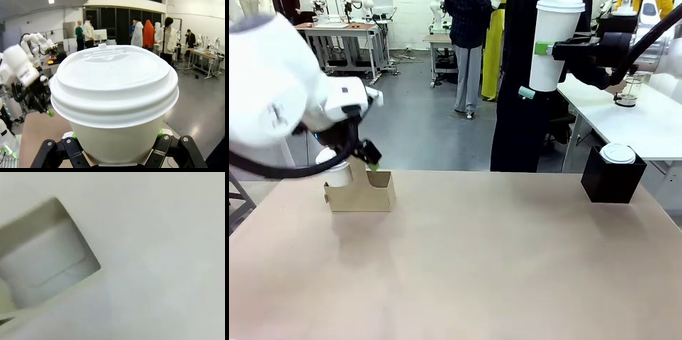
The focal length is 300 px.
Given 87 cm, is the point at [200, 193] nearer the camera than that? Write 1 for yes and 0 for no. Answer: 1
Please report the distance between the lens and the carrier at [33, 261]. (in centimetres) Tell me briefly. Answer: From where the picture was taken, the carrier at [33, 261] is about 36.4 cm away.
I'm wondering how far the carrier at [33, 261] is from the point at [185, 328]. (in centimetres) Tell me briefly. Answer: The straight-line distance between the point at [185, 328] and the carrier at [33, 261] is 20.4 cm.
